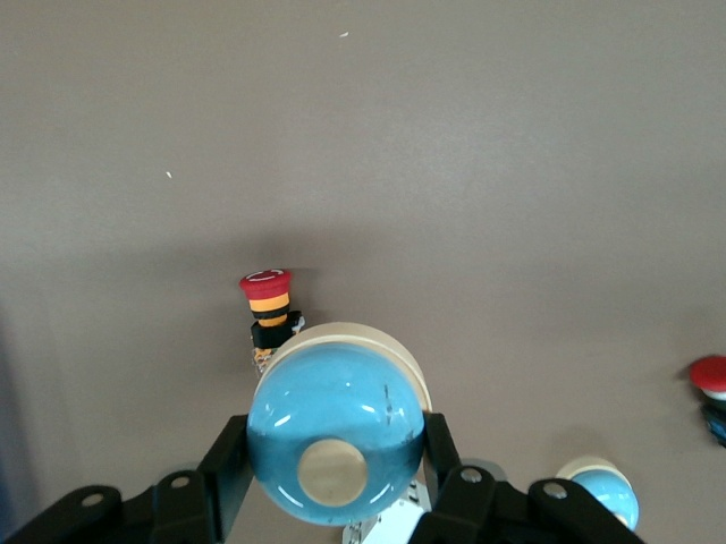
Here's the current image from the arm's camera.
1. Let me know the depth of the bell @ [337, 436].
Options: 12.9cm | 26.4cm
12.9cm
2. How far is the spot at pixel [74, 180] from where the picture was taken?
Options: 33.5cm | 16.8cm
33.5cm
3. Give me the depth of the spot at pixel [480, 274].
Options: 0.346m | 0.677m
0.346m
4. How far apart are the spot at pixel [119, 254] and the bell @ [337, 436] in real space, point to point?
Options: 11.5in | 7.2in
11.5in
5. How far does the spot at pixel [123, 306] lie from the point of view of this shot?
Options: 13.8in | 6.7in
13.8in
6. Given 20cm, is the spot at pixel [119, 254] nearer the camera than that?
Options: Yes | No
No
